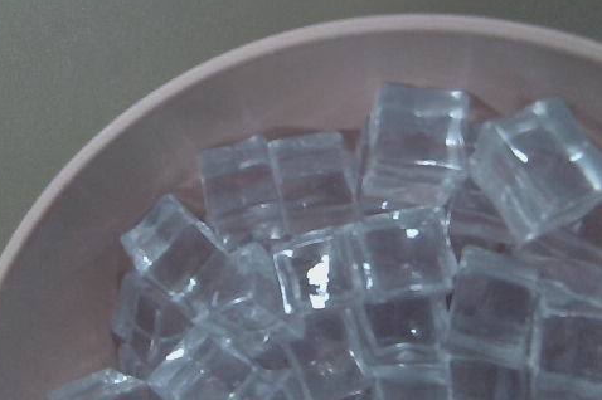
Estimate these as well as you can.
the ice located at x=542, y=172 breadth - 0.024 meters.
